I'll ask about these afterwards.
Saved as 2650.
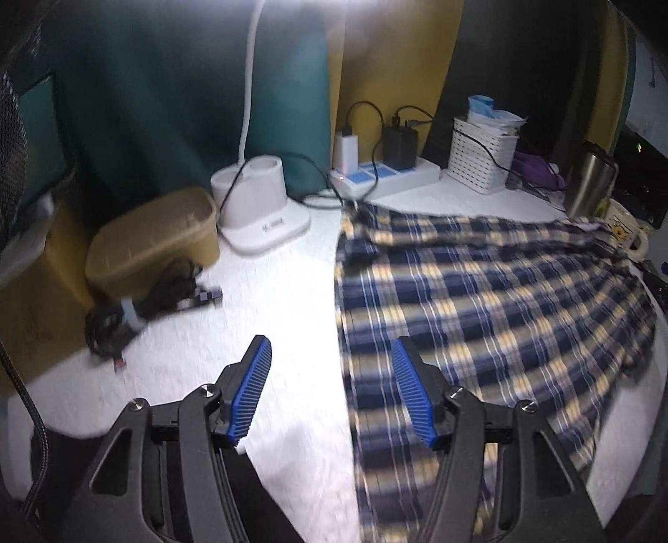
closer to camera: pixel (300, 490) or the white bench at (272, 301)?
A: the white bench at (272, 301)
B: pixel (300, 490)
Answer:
B: pixel (300, 490)
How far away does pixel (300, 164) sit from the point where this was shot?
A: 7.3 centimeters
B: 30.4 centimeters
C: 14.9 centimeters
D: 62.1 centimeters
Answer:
B: 30.4 centimeters
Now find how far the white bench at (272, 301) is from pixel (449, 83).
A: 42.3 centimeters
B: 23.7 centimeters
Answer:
A: 42.3 centimeters
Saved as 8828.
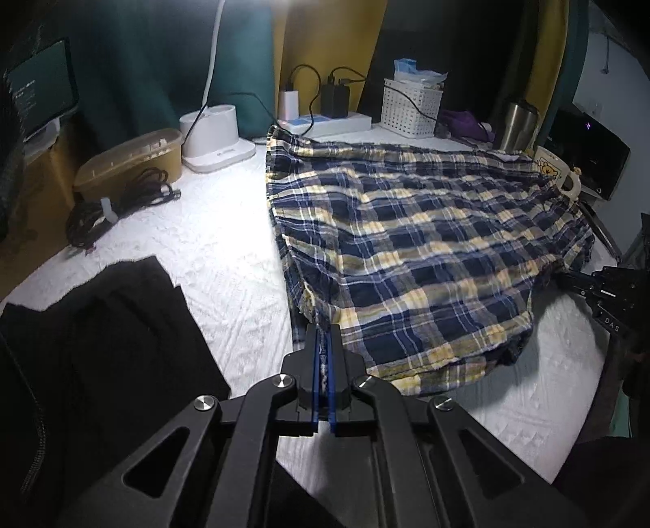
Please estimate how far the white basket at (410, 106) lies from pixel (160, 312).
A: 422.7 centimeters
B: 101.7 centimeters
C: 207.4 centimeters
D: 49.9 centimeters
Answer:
D: 49.9 centimeters
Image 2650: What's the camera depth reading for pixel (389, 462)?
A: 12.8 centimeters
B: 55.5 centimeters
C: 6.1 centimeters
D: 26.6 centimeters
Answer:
A: 12.8 centimeters
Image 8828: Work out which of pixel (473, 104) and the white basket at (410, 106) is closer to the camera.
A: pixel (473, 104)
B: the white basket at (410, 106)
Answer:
B: the white basket at (410, 106)
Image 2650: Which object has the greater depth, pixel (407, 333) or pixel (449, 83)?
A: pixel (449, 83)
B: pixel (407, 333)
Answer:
A: pixel (449, 83)
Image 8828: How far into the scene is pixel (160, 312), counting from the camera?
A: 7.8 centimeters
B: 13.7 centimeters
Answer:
B: 13.7 centimeters
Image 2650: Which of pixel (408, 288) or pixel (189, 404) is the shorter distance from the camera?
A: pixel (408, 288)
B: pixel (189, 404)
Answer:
B: pixel (189, 404)
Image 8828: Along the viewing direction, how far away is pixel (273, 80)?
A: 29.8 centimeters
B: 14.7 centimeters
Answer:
A: 29.8 centimeters
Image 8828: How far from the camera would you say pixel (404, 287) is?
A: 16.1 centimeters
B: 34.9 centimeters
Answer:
A: 16.1 centimeters
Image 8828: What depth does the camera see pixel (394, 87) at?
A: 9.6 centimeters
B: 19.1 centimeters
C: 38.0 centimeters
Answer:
C: 38.0 centimeters
